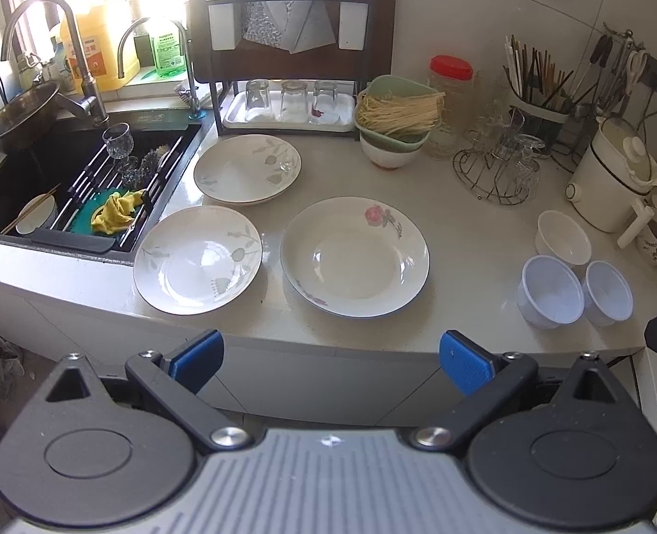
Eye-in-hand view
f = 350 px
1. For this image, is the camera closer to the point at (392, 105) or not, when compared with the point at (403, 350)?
No
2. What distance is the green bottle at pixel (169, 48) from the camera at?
66.7 centimetres
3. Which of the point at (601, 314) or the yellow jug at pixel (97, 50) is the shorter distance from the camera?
The point at (601, 314)
